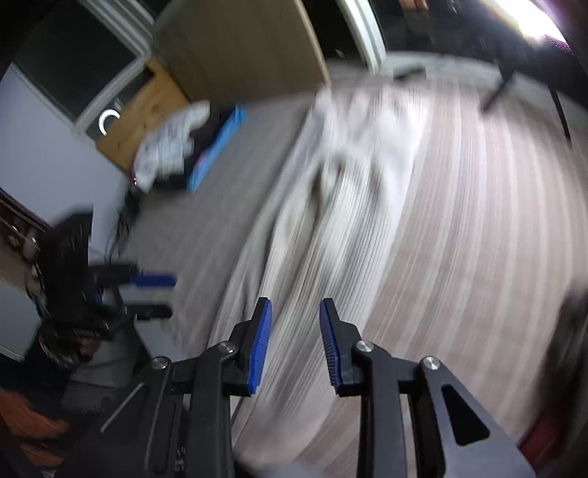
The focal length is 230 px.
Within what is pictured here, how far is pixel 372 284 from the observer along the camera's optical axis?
0.204 m

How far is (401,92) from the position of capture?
0.995ft

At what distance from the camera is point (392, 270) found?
0.678ft

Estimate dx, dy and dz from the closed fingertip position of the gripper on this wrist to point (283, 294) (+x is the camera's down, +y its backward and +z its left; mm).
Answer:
(16, -114, 12)

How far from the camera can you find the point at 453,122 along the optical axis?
0.766 feet

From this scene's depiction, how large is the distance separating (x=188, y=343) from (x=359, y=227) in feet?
0.926

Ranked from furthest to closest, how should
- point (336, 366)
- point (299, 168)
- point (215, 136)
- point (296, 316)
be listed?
point (215, 136) > point (299, 168) > point (296, 316) > point (336, 366)

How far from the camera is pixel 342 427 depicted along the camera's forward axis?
0.163 metres

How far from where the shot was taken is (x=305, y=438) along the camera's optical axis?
6.49 inches

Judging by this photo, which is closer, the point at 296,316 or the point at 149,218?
the point at 296,316

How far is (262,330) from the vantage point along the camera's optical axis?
0.097m

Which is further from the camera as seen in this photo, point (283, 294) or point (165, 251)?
point (165, 251)

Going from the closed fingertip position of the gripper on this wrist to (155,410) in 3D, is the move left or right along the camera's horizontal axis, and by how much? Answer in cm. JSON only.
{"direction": "left", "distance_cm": 4.3}

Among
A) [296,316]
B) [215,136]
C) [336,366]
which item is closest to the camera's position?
[336,366]

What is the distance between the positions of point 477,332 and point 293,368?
182 millimetres

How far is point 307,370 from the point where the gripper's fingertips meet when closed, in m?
0.107

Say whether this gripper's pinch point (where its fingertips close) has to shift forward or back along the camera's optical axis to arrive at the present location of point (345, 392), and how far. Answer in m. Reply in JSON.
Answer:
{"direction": "back", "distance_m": 0.064}

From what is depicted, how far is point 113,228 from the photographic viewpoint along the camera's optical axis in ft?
2.096

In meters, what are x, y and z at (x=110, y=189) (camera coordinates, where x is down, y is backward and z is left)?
(-0.205, -0.592, 0.655)

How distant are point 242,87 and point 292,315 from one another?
0.574 m

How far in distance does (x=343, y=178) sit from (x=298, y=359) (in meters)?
0.203

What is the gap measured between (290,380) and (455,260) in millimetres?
202

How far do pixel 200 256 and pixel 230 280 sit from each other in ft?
0.341

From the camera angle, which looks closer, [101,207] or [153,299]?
[153,299]

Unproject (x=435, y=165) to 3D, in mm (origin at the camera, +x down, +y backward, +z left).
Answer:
(-99, -225, -173)

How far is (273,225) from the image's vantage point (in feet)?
0.936

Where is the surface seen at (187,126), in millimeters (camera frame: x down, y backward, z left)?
(-273, -423, 241)
